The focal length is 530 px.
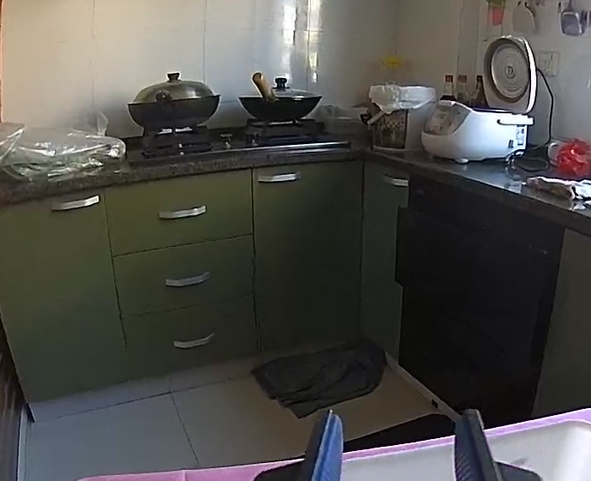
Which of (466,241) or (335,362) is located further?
(335,362)

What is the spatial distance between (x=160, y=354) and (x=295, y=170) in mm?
754

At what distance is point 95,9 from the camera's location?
1791 millimetres

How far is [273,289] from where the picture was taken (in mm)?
1803

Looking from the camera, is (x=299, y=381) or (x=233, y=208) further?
(x=299, y=381)

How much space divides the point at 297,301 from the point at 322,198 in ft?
1.226

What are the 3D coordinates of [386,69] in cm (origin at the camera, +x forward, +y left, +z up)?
(230.1, -39.1, 78.5)

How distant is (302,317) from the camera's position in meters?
1.887

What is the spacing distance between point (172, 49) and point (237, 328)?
43.26 inches

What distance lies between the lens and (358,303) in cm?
195.8

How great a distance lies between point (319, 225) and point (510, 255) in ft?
2.528

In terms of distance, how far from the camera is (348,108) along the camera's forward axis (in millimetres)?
2216

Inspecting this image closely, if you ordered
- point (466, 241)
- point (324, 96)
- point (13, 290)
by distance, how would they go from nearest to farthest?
point (466, 241)
point (13, 290)
point (324, 96)

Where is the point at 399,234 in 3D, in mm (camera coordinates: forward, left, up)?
(1558, -310, 19)

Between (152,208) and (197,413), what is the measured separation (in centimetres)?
67.7

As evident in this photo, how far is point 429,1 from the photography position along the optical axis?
6.769ft

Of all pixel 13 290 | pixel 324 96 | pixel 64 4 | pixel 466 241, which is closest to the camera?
pixel 466 241

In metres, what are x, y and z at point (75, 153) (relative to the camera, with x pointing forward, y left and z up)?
(1.512, 0.681, 0.276)

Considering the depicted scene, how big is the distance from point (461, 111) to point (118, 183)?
1019 millimetres

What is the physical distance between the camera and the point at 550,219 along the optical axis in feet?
3.376

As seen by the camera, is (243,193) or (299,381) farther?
(299,381)

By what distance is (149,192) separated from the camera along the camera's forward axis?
5.090 feet

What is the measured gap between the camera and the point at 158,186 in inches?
61.39
